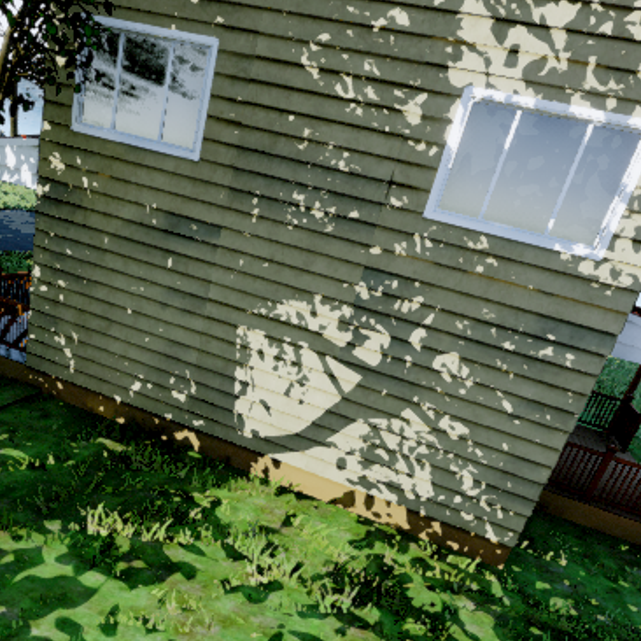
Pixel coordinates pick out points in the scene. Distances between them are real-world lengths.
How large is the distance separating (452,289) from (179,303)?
12.2ft

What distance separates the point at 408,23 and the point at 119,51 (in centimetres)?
369

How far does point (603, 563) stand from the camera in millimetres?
8384

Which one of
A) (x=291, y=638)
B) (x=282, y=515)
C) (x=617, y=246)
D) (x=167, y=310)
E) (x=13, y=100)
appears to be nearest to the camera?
(x=291, y=638)

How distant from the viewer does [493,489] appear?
7.44 metres

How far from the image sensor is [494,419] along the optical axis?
731cm

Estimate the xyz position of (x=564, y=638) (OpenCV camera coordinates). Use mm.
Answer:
(2889, 3786, 6471)

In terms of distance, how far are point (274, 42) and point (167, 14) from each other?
147cm

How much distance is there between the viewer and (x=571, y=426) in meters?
7.11

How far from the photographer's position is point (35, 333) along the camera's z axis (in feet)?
28.7

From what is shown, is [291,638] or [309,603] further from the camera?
[309,603]

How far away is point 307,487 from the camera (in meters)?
8.06

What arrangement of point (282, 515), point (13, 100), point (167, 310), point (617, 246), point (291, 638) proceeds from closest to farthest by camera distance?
point (291, 638)
point (617, 246)
point (282, 515)
point (167, 310)
point (13, 100)

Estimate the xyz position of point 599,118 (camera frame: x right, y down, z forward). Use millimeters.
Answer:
(2848, -2010, 6682)

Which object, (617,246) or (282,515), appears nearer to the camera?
(617,246)

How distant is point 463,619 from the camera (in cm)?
628

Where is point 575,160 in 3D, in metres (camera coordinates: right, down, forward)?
(2.69, -1.63, 6.80)

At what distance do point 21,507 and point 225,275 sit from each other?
3.98 m

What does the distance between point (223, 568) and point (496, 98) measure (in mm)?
5999

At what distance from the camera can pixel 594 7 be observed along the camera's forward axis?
6.58 metres

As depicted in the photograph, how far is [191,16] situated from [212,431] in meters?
5.41

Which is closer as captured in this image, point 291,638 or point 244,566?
point 291,638

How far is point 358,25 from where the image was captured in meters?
7.09
